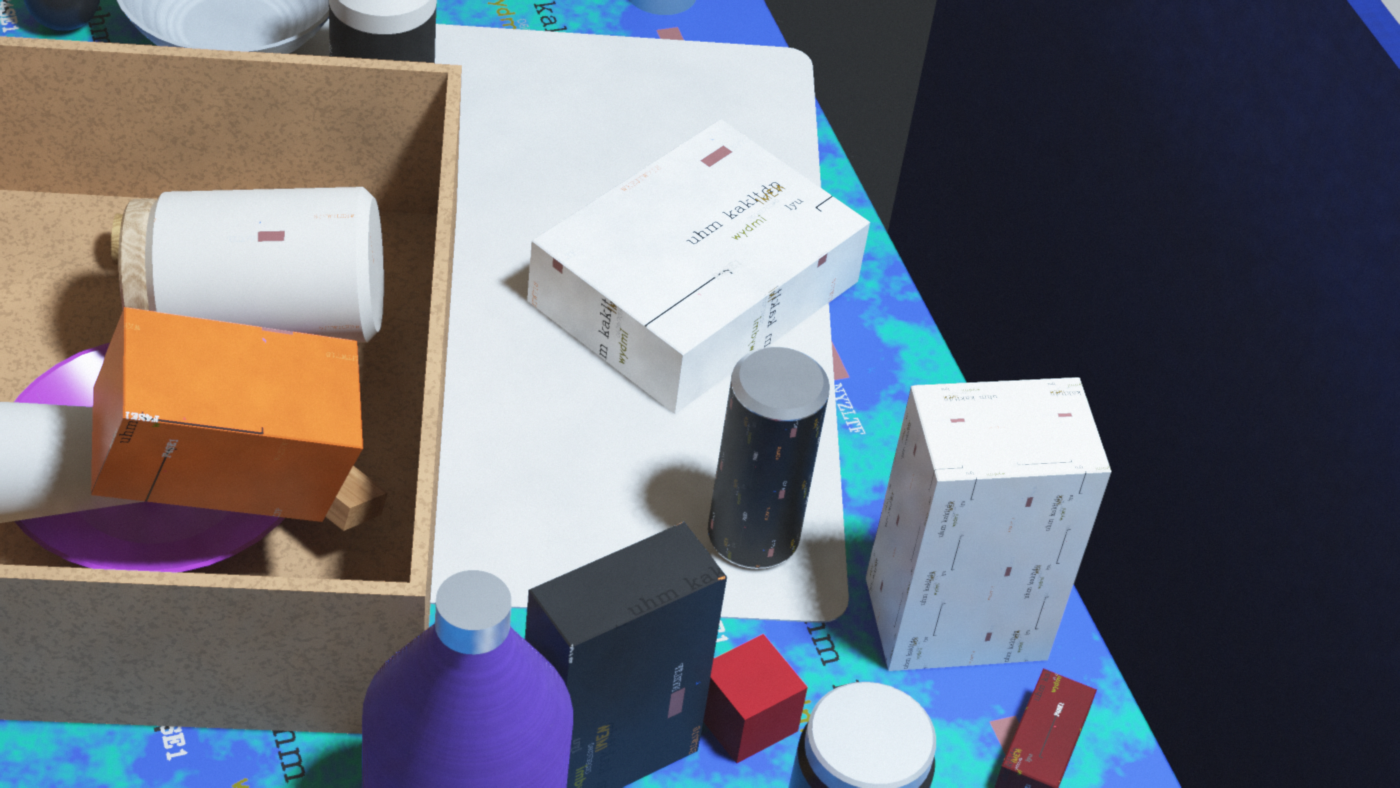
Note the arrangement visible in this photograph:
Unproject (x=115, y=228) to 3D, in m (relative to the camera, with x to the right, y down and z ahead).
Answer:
(-0.350, -0.099, 1.495)

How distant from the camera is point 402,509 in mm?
1409

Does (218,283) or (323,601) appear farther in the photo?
(218,283)

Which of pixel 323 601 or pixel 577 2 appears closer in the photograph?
pixel 323 601

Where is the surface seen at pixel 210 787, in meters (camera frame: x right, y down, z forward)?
(-0.251, 0.202, 1.280)

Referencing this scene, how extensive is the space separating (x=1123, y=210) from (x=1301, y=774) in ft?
1.324

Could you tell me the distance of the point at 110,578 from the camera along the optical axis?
1.212 metres

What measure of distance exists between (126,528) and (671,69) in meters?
0.525

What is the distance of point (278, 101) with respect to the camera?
1.501m

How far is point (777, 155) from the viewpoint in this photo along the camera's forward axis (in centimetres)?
164.5

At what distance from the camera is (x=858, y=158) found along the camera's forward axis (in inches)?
108.03

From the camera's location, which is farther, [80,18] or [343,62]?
[80,18]

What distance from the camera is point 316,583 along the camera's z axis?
48.12 inches

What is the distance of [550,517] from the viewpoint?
1.420 meters

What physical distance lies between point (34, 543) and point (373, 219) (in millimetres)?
260

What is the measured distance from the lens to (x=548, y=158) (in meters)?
1.622

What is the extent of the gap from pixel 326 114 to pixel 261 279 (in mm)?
165
